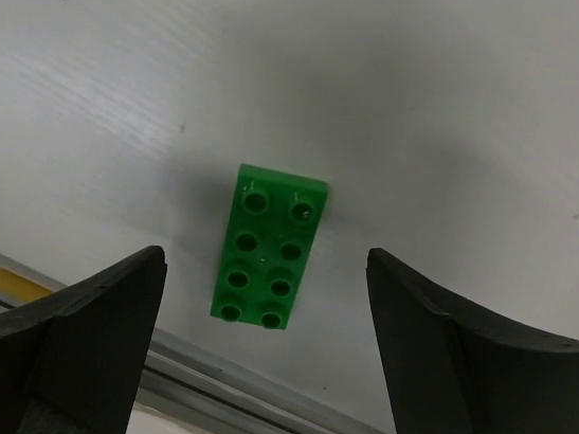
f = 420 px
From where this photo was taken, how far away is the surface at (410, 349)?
0.101 m
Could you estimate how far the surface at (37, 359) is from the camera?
0.073 m
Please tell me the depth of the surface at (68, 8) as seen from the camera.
0.119 m
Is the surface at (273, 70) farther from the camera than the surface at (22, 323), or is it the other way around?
The surface at (273, 70)
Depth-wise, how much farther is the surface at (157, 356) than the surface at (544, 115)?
0.050 m
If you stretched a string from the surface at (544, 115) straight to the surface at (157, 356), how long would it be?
0.179 m
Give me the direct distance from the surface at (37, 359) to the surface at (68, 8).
0.101 m
